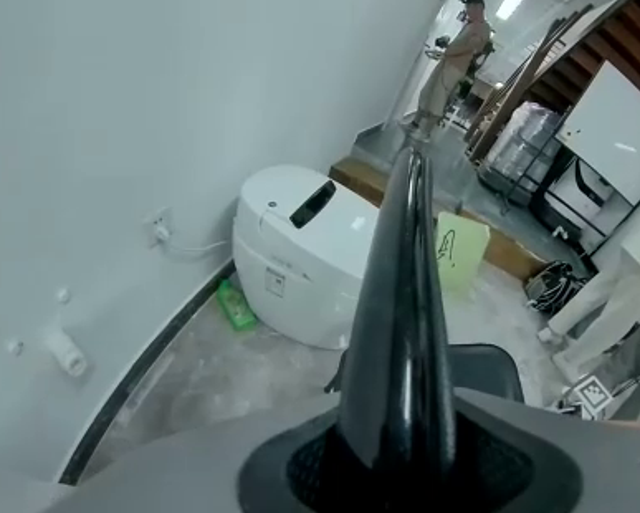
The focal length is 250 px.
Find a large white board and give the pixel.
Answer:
(622, 136)

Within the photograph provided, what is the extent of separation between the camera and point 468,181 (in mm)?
2253

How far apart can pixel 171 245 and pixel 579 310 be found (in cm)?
205.2

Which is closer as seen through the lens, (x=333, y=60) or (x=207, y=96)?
(x=207, y=96)

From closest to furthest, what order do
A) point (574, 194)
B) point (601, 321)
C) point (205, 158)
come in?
point (205, 158)
point (601, 321)
point (574, 194)

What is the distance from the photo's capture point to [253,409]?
75.2 cm

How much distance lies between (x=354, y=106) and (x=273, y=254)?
1294 mm

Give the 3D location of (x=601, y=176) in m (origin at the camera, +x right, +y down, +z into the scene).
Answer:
(2.444, -0.809, 1.283)

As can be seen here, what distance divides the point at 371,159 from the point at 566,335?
2.000 metres

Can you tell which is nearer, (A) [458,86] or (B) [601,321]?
(B) [601,321]

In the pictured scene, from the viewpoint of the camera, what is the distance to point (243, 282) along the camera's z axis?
0.830 m

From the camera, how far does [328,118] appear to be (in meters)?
1.267

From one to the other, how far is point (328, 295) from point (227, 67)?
64.5 centimetres

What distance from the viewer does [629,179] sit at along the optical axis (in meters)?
1.118

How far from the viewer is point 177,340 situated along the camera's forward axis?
0.864m

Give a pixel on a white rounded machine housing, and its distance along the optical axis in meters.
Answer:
[305, 252], 0.634 meters

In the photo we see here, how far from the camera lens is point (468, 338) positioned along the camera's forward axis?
3.700ft

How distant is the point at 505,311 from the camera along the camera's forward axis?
1.336m

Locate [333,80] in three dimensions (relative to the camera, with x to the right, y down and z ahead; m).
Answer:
(0.016, -0.829, 1.072)
